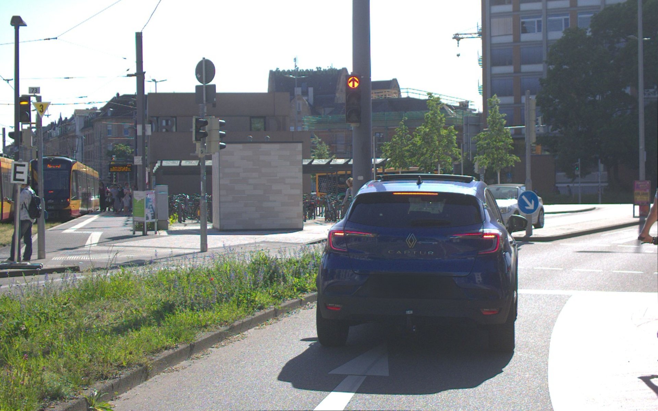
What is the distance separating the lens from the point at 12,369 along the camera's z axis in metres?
8.31

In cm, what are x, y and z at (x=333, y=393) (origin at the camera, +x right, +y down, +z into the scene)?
(5, 139, 856)

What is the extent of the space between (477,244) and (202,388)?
2.79 metres

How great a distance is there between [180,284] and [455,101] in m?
43.8

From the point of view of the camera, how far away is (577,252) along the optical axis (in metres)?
25.0

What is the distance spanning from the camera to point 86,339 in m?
9.66

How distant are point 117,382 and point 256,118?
67830 mm

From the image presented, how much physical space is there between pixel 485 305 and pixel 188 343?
2553 mm

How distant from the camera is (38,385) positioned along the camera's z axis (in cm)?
782

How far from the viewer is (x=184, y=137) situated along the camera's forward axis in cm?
6603

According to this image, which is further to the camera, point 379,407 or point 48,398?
point 379,407

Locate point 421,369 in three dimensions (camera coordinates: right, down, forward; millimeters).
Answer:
(778, 1373, 9629)

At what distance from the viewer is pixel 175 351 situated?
9.74 meters

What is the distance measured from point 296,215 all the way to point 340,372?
28.5 m

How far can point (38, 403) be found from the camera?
7078 mm

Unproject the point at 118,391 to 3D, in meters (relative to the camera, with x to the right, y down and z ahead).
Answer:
(-1.44, 1.30, 8.10)

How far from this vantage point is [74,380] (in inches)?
309

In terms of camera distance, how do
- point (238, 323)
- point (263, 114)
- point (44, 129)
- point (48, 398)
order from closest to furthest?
point (48, 398), point (238, 323), point (44, 129), point (263, 114)

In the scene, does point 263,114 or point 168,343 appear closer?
point 168,343

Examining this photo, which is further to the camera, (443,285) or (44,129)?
(44,129)

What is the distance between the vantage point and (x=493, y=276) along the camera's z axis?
1008 cm

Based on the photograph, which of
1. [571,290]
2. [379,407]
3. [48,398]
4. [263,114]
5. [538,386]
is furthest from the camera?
[263,114]

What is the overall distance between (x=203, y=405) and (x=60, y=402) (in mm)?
1019
